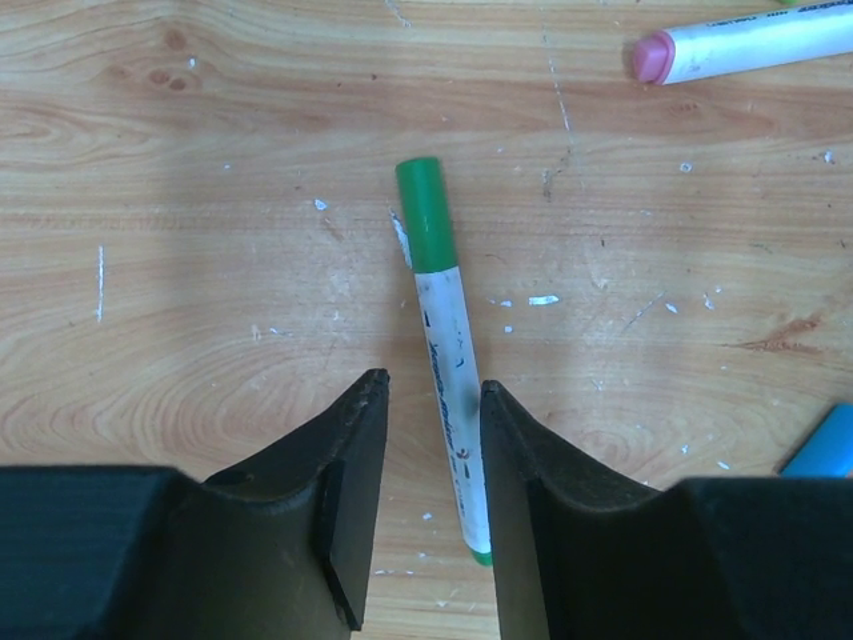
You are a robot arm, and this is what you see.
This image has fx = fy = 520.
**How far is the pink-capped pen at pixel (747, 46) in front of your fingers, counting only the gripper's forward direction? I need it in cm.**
approx. 6 centimetres

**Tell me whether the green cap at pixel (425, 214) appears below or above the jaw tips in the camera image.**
above

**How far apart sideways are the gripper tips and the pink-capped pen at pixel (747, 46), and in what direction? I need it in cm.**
8 centimetres right

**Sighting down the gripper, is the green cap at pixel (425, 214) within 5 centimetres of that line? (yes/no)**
yes

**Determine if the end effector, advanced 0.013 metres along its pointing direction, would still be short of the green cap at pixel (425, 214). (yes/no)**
yes

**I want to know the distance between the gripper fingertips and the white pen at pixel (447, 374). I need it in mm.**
approx. 7 millimetres

